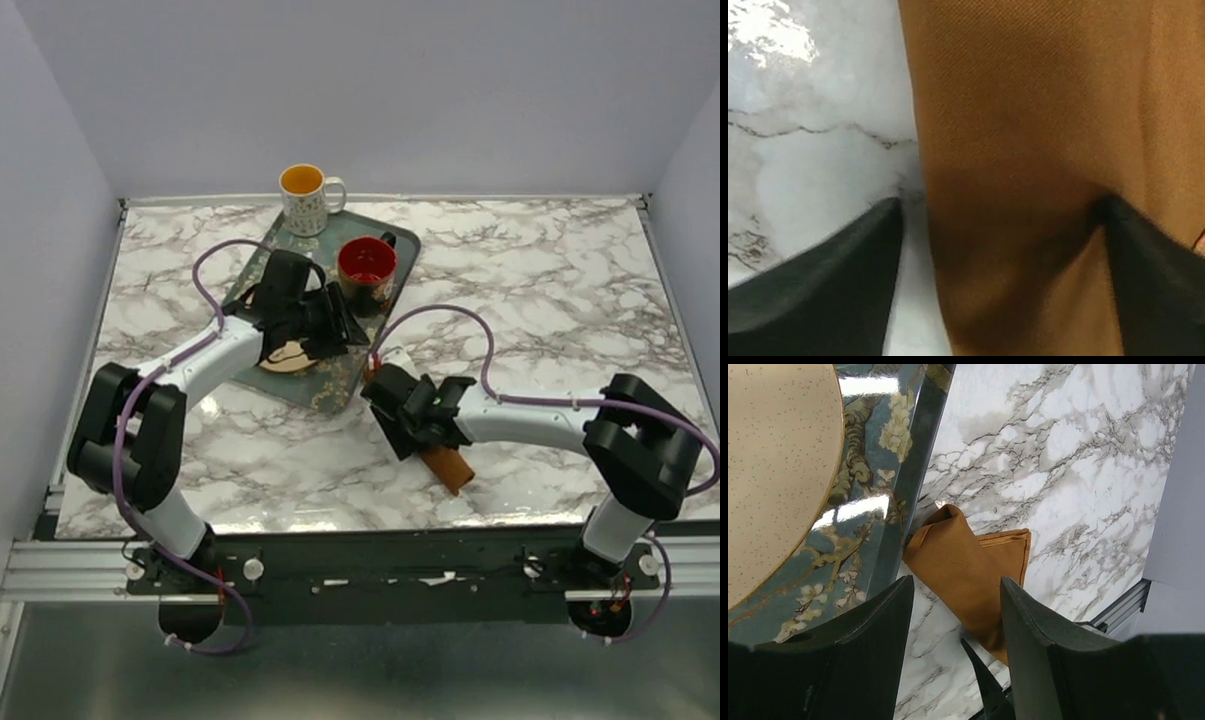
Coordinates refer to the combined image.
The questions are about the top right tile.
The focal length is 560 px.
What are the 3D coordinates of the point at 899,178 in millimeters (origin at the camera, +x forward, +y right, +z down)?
(153, -18, 0)

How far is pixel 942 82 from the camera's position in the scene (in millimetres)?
126

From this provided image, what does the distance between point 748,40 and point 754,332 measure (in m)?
0.085

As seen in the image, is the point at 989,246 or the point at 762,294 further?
the point at 989,246

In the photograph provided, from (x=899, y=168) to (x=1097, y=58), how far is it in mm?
60

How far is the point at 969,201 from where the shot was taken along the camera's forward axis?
14.1cm

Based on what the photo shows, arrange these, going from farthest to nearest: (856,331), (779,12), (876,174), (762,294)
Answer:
(876,174) > (779,12) > (856,331) > (762,294)

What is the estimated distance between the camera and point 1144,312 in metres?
0.099

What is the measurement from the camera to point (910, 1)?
0.394 ft

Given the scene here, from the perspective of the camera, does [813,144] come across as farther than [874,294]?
Yes

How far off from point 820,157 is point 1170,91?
3.72 inches

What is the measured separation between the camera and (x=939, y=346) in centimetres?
18.0

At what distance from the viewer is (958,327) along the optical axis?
6.26 inches

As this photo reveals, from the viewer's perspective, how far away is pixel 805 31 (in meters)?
0.134

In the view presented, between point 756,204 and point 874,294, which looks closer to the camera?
point 874,294

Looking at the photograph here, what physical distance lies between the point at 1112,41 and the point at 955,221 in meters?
0.059

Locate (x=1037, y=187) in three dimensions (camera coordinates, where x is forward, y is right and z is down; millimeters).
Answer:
(138, 18, 2)

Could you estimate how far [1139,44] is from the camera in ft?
0.428

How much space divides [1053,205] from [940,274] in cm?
3.7

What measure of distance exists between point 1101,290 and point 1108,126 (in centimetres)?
5.2

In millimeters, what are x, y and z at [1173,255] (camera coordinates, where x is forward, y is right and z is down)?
(99, 38, 14)

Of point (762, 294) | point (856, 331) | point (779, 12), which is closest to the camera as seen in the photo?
point (762, 294)

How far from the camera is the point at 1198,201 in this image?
0.527ft
